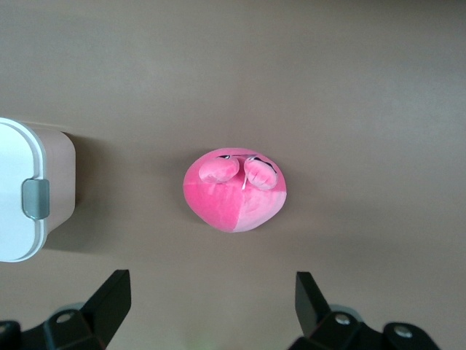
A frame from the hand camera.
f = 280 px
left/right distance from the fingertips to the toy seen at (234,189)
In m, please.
0.013 m right
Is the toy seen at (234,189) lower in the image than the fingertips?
no
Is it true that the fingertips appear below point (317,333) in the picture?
no
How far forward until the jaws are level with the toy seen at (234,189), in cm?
approximately 27.7 cm
